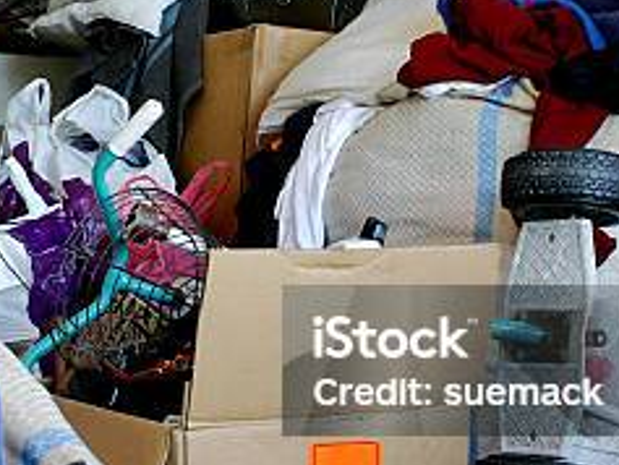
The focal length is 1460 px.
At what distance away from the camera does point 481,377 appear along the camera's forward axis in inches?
70.0

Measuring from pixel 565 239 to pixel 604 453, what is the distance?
398 millimetres

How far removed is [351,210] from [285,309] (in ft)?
1.72

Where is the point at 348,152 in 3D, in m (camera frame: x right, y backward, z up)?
(0.06, -2.17, 0.12)

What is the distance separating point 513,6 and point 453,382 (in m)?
0.60

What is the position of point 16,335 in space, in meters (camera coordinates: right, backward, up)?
(-0.40, -1.98, -0.14)

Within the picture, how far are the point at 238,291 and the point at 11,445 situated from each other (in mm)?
387

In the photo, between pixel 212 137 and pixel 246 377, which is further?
pixel 212 137

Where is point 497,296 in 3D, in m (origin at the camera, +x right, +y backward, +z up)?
(0.22, -1.75, -0.07)

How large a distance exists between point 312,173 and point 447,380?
1.68 feet

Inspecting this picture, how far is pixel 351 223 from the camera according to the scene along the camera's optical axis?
212 centimetres

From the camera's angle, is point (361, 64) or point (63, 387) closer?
point (63, 387)

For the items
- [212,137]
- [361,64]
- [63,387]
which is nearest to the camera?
[63,387]

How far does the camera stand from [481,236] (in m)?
2.01

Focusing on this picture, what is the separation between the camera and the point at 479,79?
207 cm

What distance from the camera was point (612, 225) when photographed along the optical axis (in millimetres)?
1800

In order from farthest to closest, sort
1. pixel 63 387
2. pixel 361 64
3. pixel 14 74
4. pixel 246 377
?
1. pixel 14 74
2. pixel 361 64
3. pixel 63 387
4. pixel 246 377

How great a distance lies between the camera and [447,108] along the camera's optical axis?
81.3 inches

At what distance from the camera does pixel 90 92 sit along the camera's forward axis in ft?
8.99

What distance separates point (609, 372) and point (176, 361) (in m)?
0.56

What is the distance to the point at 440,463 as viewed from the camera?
1731 mm

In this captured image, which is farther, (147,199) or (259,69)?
(259,69)

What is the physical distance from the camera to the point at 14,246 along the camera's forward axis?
2.05 metres
